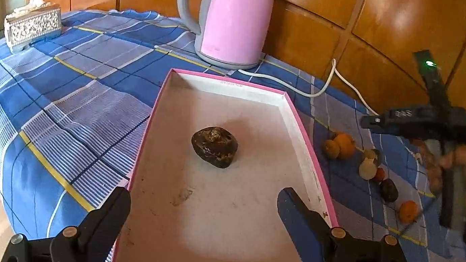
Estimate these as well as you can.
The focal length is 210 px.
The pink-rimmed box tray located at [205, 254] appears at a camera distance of 5.8 in.
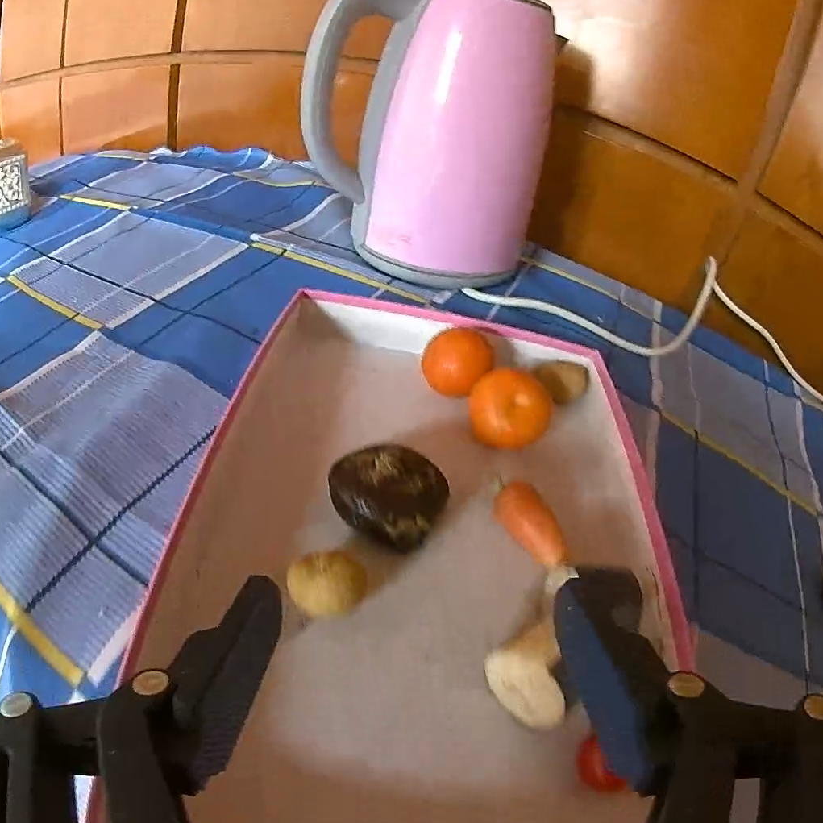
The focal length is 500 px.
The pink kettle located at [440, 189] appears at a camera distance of 12.5 in.
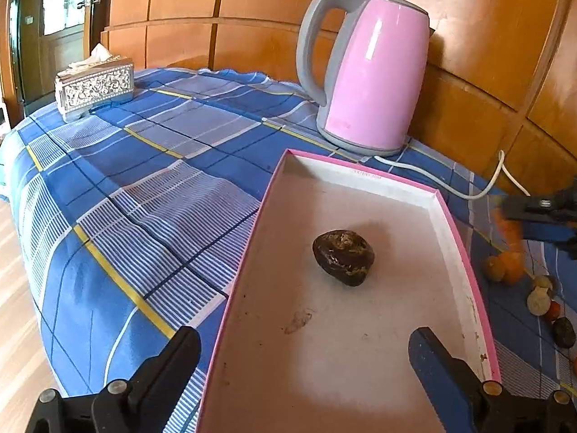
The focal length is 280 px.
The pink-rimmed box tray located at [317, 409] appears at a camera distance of 5.8 in.
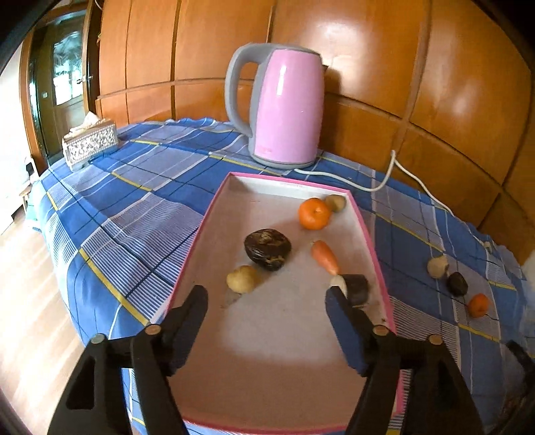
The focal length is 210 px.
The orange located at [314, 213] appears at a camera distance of 9.6 in.
